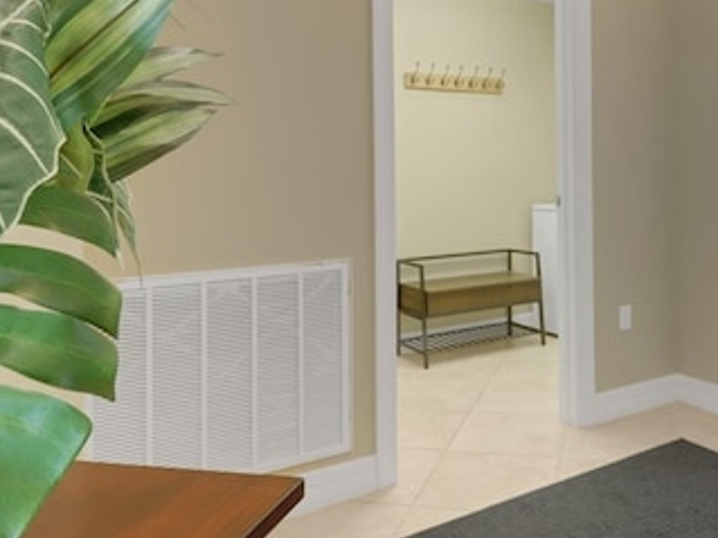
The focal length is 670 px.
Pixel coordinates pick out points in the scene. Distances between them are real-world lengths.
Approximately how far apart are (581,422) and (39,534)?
2430 mm

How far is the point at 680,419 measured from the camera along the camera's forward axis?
8.98 ft

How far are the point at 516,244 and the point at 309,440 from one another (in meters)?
2.95

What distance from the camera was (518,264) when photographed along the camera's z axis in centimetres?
475

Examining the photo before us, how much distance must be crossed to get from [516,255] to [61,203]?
4467 millimetres

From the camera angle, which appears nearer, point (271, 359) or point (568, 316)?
point (271, 359)

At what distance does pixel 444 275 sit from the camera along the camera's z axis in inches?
179

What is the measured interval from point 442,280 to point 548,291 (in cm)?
76

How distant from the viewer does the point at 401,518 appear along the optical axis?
2.14 metres

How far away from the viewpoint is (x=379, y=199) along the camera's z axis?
228 cm

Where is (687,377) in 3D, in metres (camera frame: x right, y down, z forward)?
(1.50, 0.50, 2.89)

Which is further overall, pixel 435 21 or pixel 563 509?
pixel 435 21

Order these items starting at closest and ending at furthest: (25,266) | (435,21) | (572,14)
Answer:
(25,266) → (572,14) → (435,21)

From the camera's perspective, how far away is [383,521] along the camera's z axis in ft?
7.04

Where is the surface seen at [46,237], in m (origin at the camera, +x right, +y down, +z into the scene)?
(-0.49, -0.06, 1.19)

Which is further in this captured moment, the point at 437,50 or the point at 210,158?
the point at 437,50

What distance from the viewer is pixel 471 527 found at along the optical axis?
2036 millimetres

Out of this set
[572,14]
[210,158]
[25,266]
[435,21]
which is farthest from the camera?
[435,21]

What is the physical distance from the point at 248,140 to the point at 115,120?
1.56 m

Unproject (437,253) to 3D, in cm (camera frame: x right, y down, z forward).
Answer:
(55, -11, 454)

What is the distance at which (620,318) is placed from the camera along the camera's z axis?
2.80 metres

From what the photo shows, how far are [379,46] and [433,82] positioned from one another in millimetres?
2321

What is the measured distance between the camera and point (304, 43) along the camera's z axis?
2.15 m
